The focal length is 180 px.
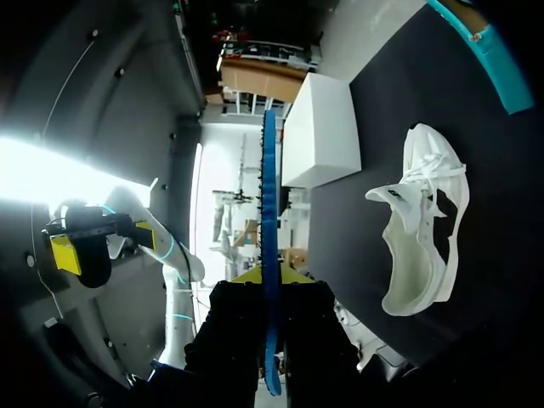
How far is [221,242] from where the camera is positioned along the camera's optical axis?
4.883ft

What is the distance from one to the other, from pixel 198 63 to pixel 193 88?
70.3cm

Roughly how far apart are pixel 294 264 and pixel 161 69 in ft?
14.576

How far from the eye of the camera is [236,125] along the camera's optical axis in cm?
468.5

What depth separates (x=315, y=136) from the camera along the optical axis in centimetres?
41.6

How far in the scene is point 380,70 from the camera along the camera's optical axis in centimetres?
30.5

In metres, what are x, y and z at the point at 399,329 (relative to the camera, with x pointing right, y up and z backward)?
(0.253, -0.259, -0.223)

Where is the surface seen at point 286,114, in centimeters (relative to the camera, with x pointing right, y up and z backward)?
(33.2, 226.1, -433.7)

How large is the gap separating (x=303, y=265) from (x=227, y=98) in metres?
4.402

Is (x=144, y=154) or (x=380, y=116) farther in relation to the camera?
(x=144, y=154)

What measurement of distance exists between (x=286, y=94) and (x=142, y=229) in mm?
3734

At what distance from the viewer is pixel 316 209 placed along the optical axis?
0.746 metres

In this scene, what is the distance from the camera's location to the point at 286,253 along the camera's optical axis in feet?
10.288

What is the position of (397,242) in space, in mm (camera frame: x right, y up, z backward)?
(173, -59, -202)

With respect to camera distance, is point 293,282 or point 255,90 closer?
point 293,282

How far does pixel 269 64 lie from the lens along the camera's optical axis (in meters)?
2.568

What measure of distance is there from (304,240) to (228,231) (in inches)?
54.96

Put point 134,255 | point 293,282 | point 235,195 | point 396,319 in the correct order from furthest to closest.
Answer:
point 134,255 > point 235,195 > point 396,319 > point 293,282

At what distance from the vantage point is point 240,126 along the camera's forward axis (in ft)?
15.480

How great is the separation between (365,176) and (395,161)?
11.7 centimetres

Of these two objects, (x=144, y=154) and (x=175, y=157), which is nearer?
(x=144, y=154)

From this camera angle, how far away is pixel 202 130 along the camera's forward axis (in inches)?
180.59

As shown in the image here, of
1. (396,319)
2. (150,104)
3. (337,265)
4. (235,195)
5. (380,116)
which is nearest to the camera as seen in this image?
(396,319)
